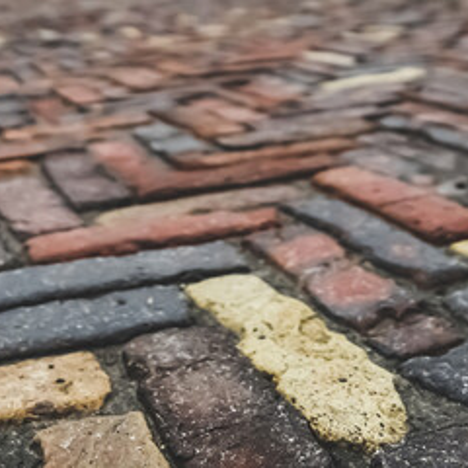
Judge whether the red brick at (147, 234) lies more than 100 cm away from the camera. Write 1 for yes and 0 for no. 0
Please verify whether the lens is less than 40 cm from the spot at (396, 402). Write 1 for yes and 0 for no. 0
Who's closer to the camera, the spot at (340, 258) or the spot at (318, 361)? The spot at (318, 361).
